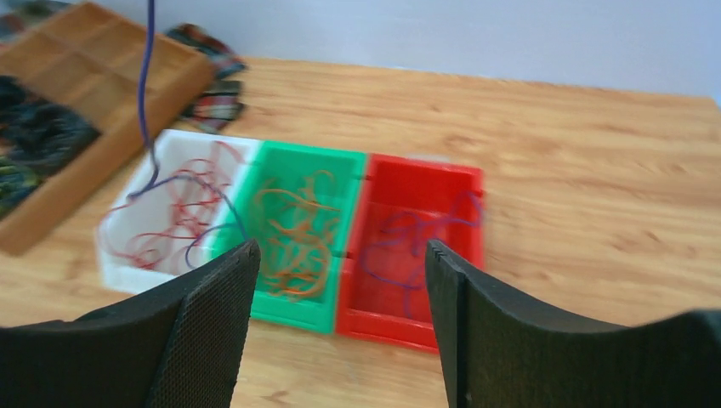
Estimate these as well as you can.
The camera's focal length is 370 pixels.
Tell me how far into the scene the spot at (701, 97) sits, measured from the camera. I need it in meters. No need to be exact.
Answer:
Around 0.54 meters.
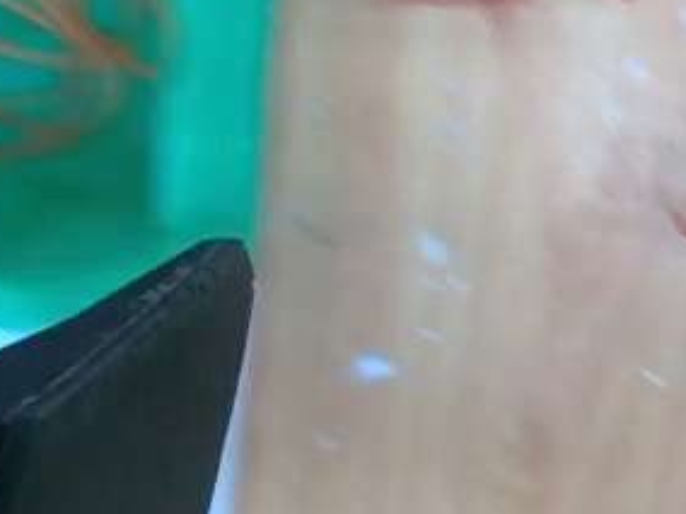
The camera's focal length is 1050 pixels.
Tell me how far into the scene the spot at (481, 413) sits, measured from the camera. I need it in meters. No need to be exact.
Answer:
Around 0.33 meters.
